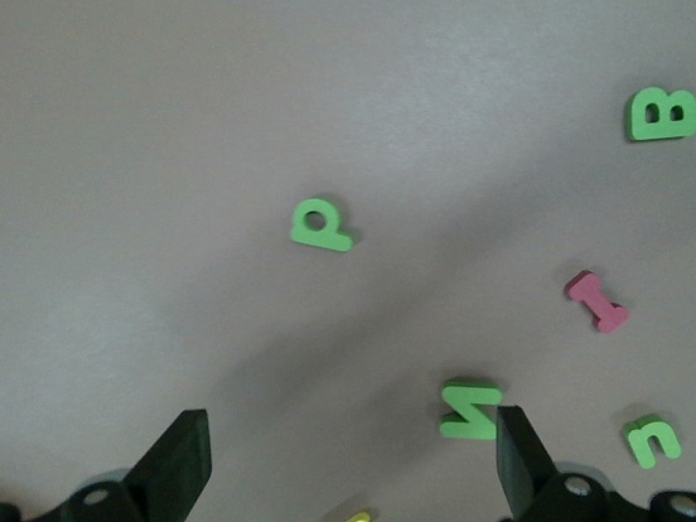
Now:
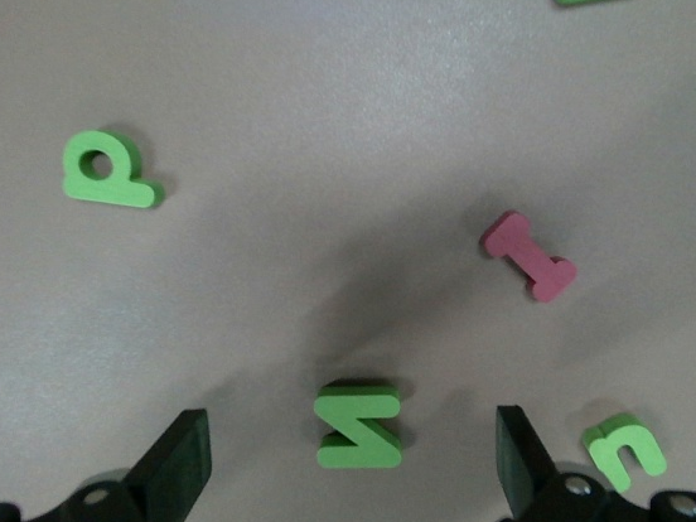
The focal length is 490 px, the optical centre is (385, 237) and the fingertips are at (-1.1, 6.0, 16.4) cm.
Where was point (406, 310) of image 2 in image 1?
[508, 332]
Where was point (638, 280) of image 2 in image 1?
[672, 323]
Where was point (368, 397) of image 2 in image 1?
[480, 389]
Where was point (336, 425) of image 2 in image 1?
[455, 407]
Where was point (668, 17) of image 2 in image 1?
out of view
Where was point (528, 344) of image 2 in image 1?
[591, 361]
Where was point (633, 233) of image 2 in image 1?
[669, 291]
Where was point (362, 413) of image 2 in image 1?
[474, 400]
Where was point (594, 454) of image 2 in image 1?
[631, 440]
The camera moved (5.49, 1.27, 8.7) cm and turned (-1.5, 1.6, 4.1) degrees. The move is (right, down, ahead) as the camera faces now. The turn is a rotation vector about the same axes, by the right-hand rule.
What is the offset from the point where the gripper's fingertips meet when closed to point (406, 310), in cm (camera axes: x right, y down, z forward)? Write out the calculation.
Match in image 1: (508, 332)
Lens distortion: small
Without the rotation = (508, 332) rotated by (1.5, -1.6, -4.1) degrees = (499, 310)
Parallax in x = 499 − 406 = 93 px
Pixels from centre = 499 − 385 = 114 px
Depth = (focal length × move right − pixels from centre × move ahead) / parallax = (490 × 5.49 − 114 × 8.7) / 93 = (2690.1 − 991.8) / 93 = 1698.3 / 93 = 18.3 cm
Right of the camera = (x − centre x) × depth / focal length = (406 − 385) × 18.3 / 490 = 0.8 cm
Down from the camera = (y − centre y) × depth / focal length = (310 − 237) × 18.3 / 490 = 2.7 cm
From the fingertips = (right, down, depth) − fingertips = (0.8, 2.7, 18.3) − (-1.1, 6.0, 16.4) = (1.9, -3.3, 1.9) cm
If I closed now, would that point be between the fingertips? no
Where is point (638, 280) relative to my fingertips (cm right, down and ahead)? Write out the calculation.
Match in image 1: (672, 323)
Lens distortion: small, but the shift is too small to rely on once the turn is undone
Depth by eye ≈ 17.4 cm
Right of the camera = (x − centre x) × depth / focal length = (638 − 385) × 17.4 / 490 = 9.0 cm
Down from the camera = (y − centre y) × depth / focal length = (280 − 237) × 17.4 / 490 = 1.5 cm
From the fingertips = (right, down, depth) − fingertips = (9.0, 1.5, 17.4) − (-1.1, 6.0, 16.4) = (10.1, -4.5, 1.0) cm
If I closed now, would that point be between the fingertips? no
